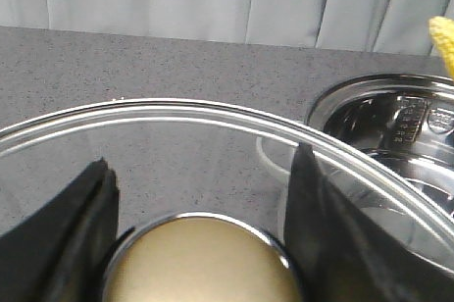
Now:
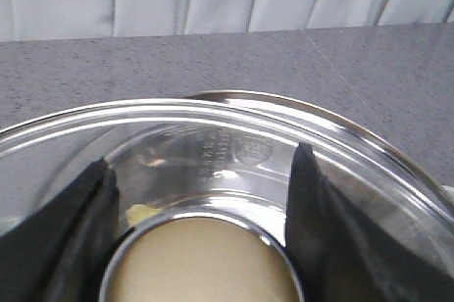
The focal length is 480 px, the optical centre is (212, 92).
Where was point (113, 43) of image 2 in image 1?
[316, 52]
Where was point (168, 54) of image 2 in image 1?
[360, 64]
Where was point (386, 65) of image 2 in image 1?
out of view
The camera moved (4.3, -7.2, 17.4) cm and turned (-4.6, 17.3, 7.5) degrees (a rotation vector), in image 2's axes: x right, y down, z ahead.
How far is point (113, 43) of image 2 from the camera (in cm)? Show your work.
Same point in image 1: (316, 52)
Lens distortion: small
Without the rotation = (316, 52) rotated by (4.6, -17.3, -7.5) degrees = (161, 10)
Disparity in x = 161 - 113 = 48 px
Pixels from centre = 161 - 212 = -51 px
Depth = (focal length * move right - pixels from centre * move ahead) / disparity = (480 * 4.3 - (-51) * 17.4) / 48 = (2064 - (-887.4)) / 48 = 2951.4 / 48 = 61.5 cm
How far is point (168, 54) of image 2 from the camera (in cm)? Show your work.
Same point in image 1: (360, 64)
Lens distortion: small
Without the rotation = (360, 64) rotated by (4.6, -17.3, -7.5) degrees = (204, 18)
Disparity in x = 204 - 168 = 36 px
Pixels from centre = 204 - 212 = -8 px
Depth = (focal length * move right - pixels from centre * move ahead) / disparity = (480 * 4.3 - (-8) * 17.4) / 36 = (2064 - (-139.2)) / 36 = 2203.2 / 36 = 61.2 cm
